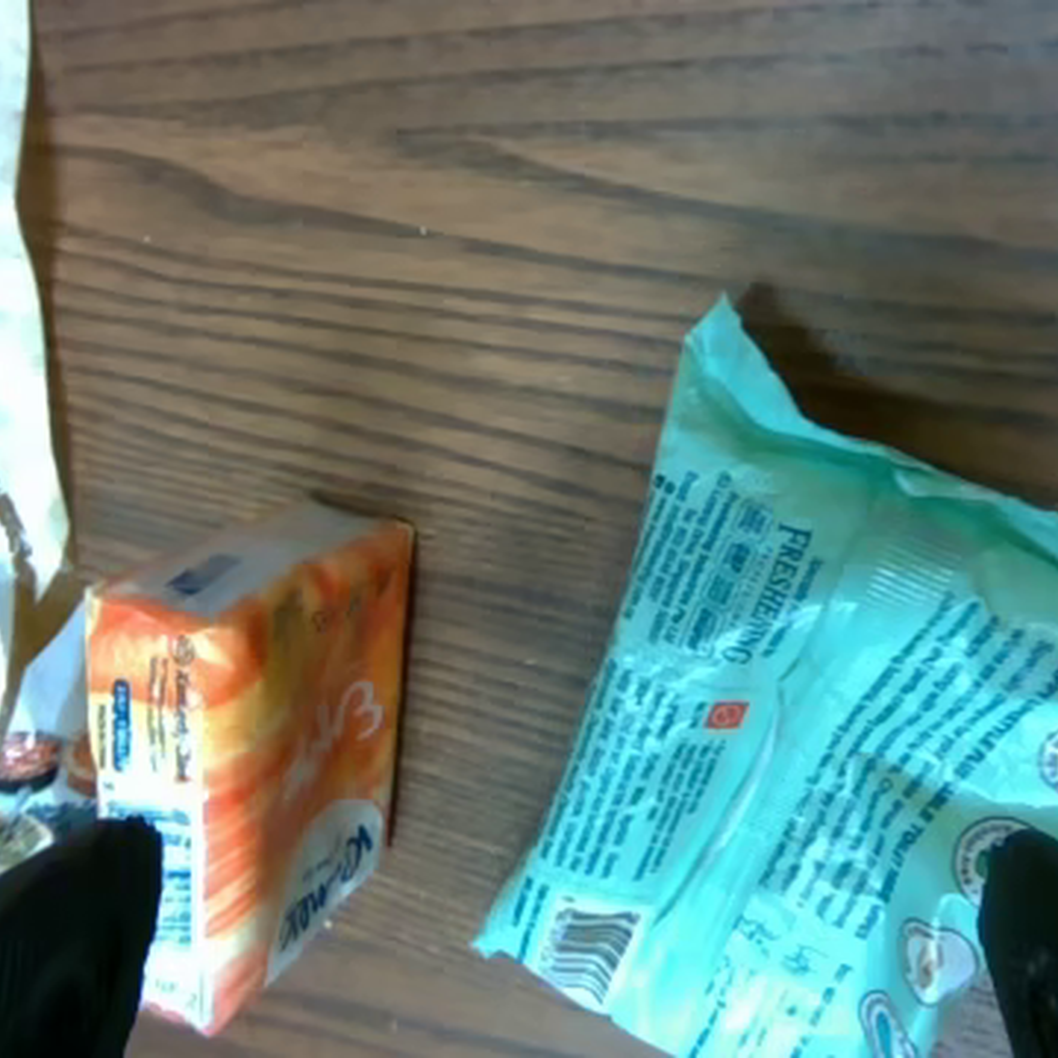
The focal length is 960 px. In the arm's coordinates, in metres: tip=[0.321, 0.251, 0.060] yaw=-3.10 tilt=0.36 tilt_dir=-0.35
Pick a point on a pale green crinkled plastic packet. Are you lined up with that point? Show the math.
Pale green crinkled plastic packet: pixel (900, 680)
Where the gripper would land: (668, 706)
Gap right in the picture ≈ 0.028 m
Gap up in the picture ≈ 0.008 m
Picture right, in the arm's axes = (cos(yaw), sin(yaw)) = (cos(-3.10), sin(-3.10)) = (-0.999, -0.042)
Picture up, in the arm's axes = (-sin(yaw), cos(yaw)) = (0.042, -0.999)
Move = gap right × picture right + gap up × picture up = 0.028 × (-0.999, -0.042) + 0.008 × (0.042, -0.999) = (-0.028, -0.009) m
Target = tip + move = (0.321, 0.251) + (-0.028, -0.009) = (0.293, 0.242) m
Distance to move = √((-0.028)² + (-0.009)²) = 0.029 m
Lined up (within 0.02 m)? 0.029 ≥ 0.02, so no
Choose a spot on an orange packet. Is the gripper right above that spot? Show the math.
Orange packet: pixel (248, 630)
Where the gripper would land: (668, 706)
Gap right in the picture ≈ -0.057 m
Gap up in the picture ≈ 0.008 m
Picture right, in the arm's axes = (cos(yaw), sin(yaw)) = (cos(-3.10), sin(-3.10)) = (-0.999, -0.042)
Picture up, in the arm's axes = (-sin(yaw), cos(yaw)) = (0.042, -0.999)
Move = gap right × picture right + gap up × picture up = -0.057 × (-0.999, -0.042) + 0.008 × (0.042, -0.999) = (0.057, -0.006) m
Target = tip + move = (0.321, 0.251) + (0.057, -0.006) = (0.378, 0.245) m
Distance to move = √(0.057² + (-0.006)²) = 0.057 m
Lined up (within 0.02 m)? 0.057 ≥ 0.02, so no
